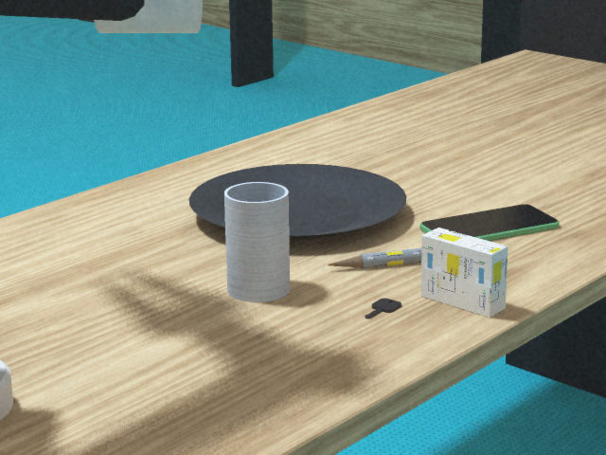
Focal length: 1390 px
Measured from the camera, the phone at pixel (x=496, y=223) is 5.3 ft away.
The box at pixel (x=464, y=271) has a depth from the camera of 4.6 ft.
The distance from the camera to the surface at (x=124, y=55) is 16.8 ft.
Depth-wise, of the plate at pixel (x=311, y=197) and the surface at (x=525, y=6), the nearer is the plate at pixel (x=311, y=197).
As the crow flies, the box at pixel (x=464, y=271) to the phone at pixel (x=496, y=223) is 0.8 ft.
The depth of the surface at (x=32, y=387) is 4.1 ft.
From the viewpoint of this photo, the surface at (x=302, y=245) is 5.2 ft away.
